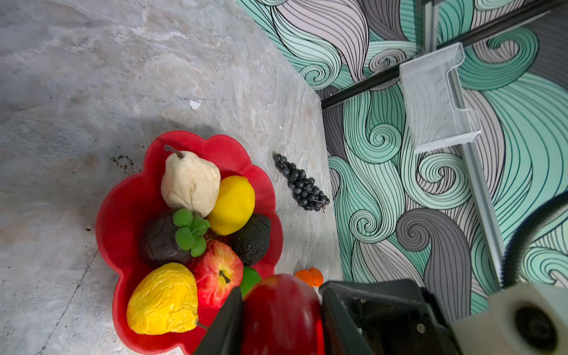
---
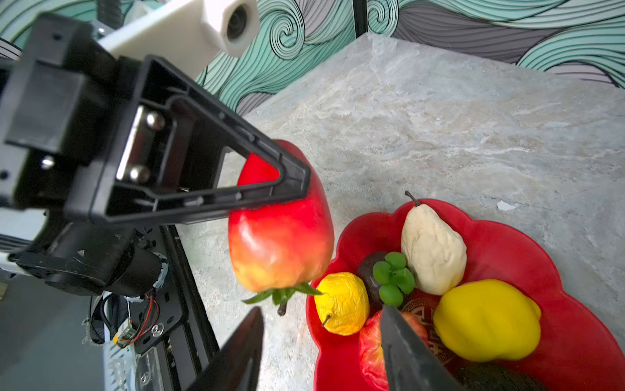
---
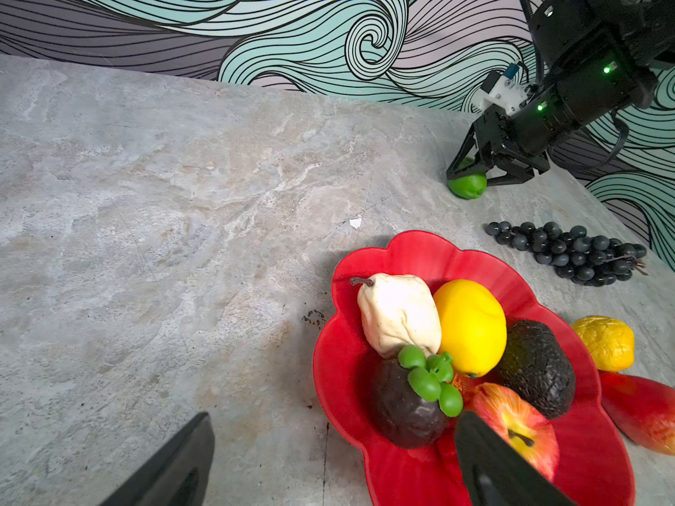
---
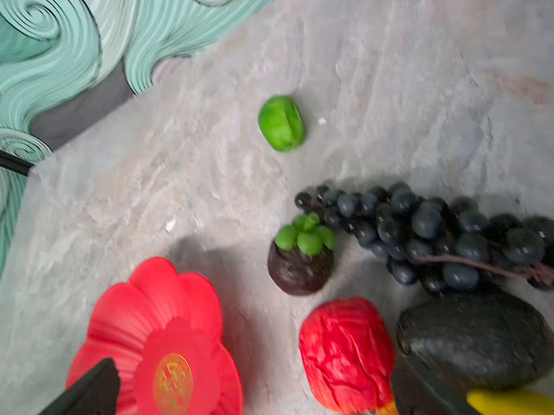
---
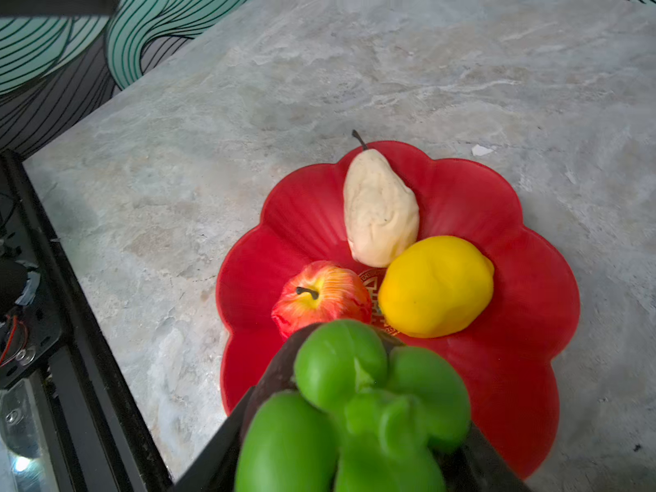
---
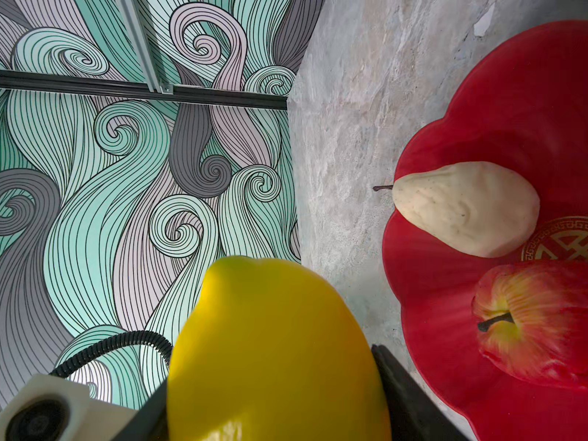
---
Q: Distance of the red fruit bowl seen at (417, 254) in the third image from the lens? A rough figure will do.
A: about 298mm
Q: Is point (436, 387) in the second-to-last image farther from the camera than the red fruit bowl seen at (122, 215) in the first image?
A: no
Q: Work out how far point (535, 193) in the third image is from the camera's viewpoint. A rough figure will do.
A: about 531mm
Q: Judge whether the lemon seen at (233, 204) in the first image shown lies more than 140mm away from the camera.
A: yes
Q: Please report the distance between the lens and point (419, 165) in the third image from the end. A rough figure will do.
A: about 268mm
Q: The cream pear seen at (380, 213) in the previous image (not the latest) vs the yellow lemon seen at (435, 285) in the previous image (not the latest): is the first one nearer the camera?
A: no
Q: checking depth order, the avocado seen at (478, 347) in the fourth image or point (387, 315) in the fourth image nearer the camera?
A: the avocado seen at (478, 347) in the fourth image
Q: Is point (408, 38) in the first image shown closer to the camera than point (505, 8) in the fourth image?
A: no
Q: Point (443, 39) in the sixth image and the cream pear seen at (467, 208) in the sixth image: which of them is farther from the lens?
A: point (443, 39) in the sixth image
